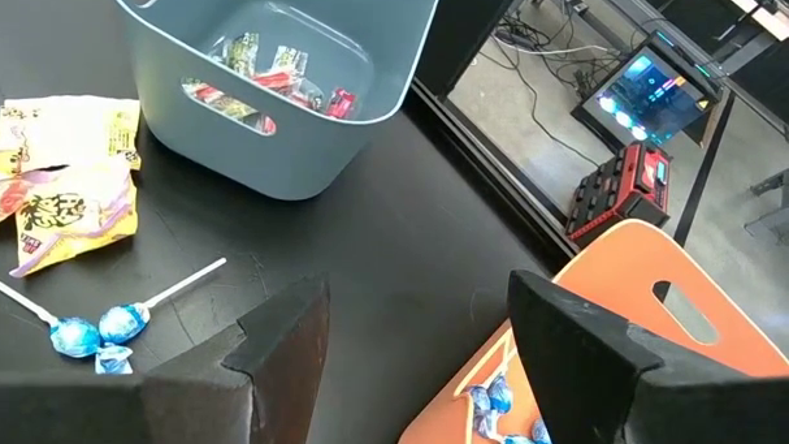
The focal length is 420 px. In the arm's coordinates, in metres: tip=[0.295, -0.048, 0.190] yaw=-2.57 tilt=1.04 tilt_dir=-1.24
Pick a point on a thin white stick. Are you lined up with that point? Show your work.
Thin white stick: pixel (212, 267)
Spot straight below the gripper: (275, 421)
Error right in the picture: about -0.057 m
Error up in the picture: about 0.091 m
Picture right, in the arm's axes = (cos(yaw), sin(yaw)) = (cos(-2.57), sin(-2.57)) = (-0.841, -0.541)
Picture up, in the arm's axes = (-sin(yaw), cos(yaw)) = (0.541, -0.841)
Move = error right * picture right + error up * picture up = -0.057 * (-0.841, -0.541) + 0.091 * (0.541, -0.841) = (0.097, -0.046) m
Target = tip + move = (0.295, -0.048) + (0.097, -0.046) = (0.392, -0.094) m
Distance to move = sqrt(0.097^2 + (-0.046)^2) = 0.107 m
Lined up (within 0.02 m)? 0.107 >= 0.02, so no
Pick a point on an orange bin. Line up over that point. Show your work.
Orange bin: pixel (602, 277)
Spot straight below the gripper: (275, 421)
Error right in the picture: about 0.243 m
Error up in the picture: about 0.115 m
Picture right, in the arm's axes = (cos(yaw), sin(yaw)) = (cos(-2.57), sin(-2.57)) = (-0.841, -0.541)
Picture up, in the arm's axes = (-sin(yaw), cos(yaw)) = (0.541, -0.841)
Move = error right * picture right + error up * picture up = 0.243 * (-0.841, -0.541) + 0.115 * (0.541, -0.841) = (-0.142, -0.228) m
Target = tip + move = (0.295, -0.048) + (-0.142, -0.228) = (0.153, -0.276) m
Distance to move = sqrt((-0.142)^2 + (-0.228)^2) = 0.269 m
Already lined up (within 0.02 m)? 0.269 >= 0.02, so no
